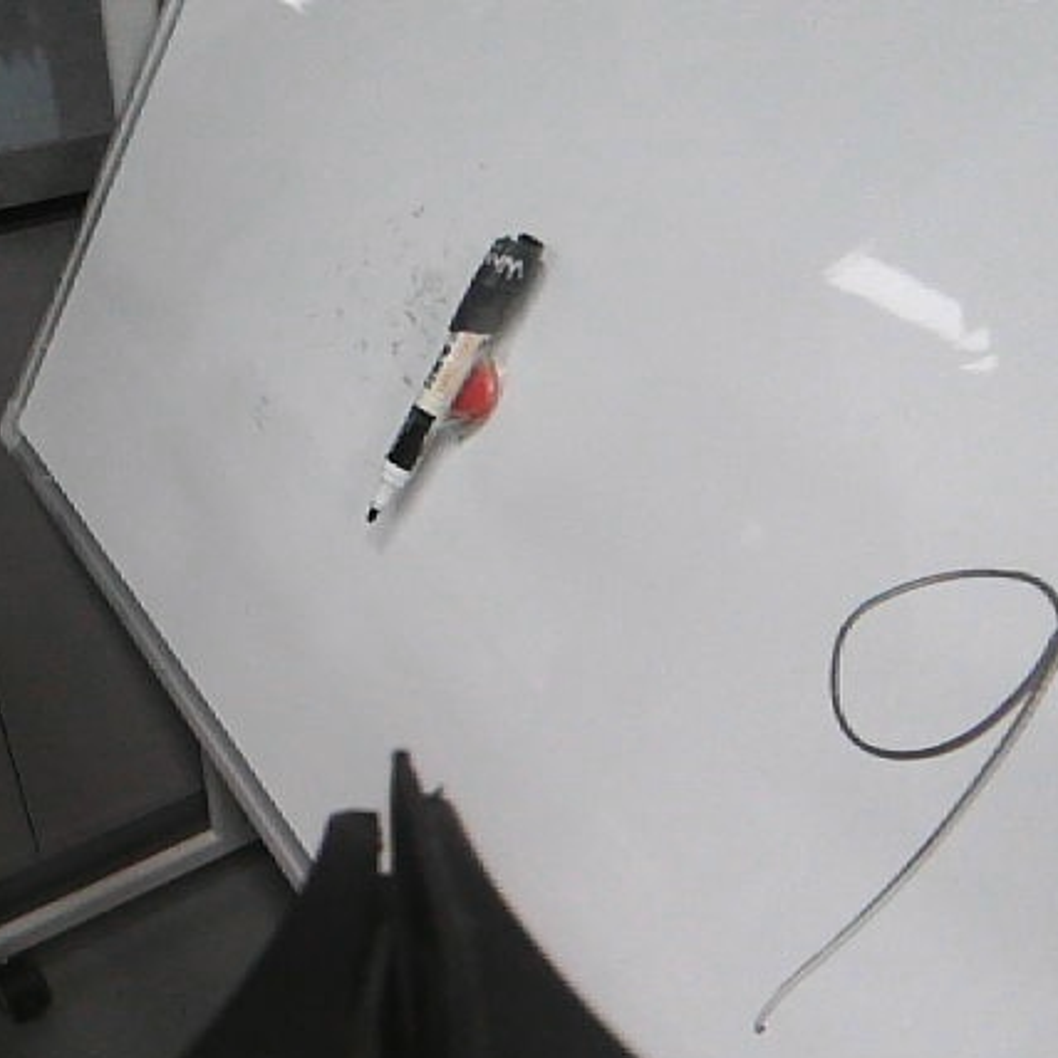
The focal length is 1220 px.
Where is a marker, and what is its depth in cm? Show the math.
Location: (509, 271)
Edge pixels: (368, 521), (527, 236)
Size in pixels = √((527 − 368)² + (521 − 236)²) = 326 px
Physical size ≈ 14.6 cm
Depth = focal length × physical size ÷ size in pixels = 1220 × 14.6 ÷ 326 = 54.6 cm
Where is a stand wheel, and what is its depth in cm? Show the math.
Location: (23, 992)
Edge pixels: (6, 962), (34, 1017)
Size in pixels = √((34 − 6)² + (1017 − 962)²) = 62 px
Physical size ≈ 6.3 cm
Depth = focal length × physical size ÷ size in pixels = 1220 × 6.3 ÷ 62 = 124.0 cm
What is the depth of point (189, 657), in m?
0.689
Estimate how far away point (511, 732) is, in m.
0.507
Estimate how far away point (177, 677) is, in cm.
68.3
